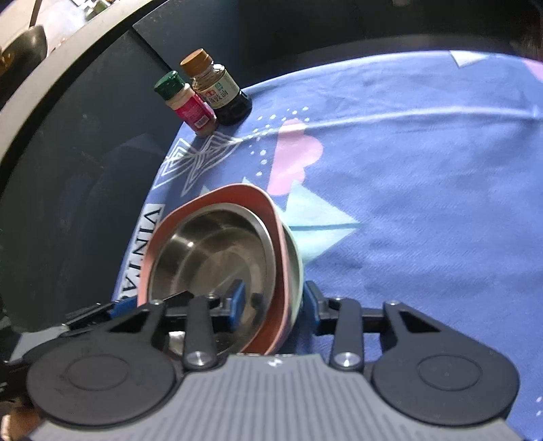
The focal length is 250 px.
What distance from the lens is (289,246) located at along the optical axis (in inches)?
5.81

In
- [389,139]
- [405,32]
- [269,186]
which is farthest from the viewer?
[405,32]

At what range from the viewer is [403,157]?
0.576 feet

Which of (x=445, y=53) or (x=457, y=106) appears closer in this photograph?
(x=457, y=106)

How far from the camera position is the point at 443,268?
0.434 feet

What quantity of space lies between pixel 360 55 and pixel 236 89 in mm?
1188

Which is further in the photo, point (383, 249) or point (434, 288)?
point (383, 249)

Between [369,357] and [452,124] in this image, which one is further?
[452,124]

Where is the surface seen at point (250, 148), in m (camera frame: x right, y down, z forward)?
(-0.024, -0.082, 0.259)

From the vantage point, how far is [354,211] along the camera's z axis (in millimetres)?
178

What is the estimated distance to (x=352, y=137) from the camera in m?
0.206

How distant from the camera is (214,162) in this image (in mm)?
280

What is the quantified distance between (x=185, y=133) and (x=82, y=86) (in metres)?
0.237

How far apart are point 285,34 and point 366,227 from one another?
1298 mm

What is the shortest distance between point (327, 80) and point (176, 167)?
220mm

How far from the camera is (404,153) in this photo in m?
0.177

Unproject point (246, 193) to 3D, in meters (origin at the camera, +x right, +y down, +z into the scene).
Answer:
(-0.019, -0.023, 0.175)

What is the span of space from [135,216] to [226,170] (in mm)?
285

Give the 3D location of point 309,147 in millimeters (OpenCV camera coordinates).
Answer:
(33, -73, 224)

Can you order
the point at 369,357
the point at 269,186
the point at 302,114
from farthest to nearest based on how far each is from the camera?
1. the point at 302,114
2. the point at 269,186
3. the point at 369,357

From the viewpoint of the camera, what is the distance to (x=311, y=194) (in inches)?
7.93

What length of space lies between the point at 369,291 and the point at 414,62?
25.1cm

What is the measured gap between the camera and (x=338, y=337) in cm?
6.7
